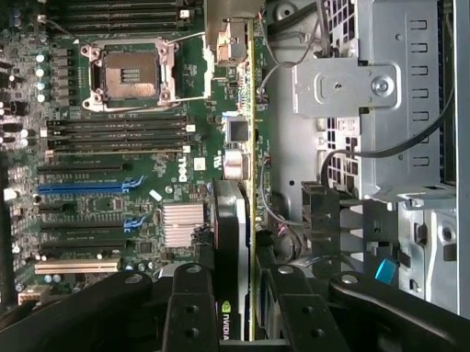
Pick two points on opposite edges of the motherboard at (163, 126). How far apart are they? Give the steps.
Actual size ≈ 28.3 cm
Endpoints: (1, 151), (266, 111)
Size in the image = √((266 - 1)² + (151 - 111)²) = 268 px
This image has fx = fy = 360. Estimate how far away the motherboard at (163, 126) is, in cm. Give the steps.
Depth = focal length · actual size / size in the image = 360 · 28.3 / 268 = 38.0 cm
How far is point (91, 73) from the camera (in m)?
0.37
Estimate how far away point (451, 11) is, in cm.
28.4
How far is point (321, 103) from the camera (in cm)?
30.0
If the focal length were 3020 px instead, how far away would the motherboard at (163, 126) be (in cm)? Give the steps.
Depth = focal length · actual size / size in the image = 3020 · 28.3 / 268 = 318.9 cm
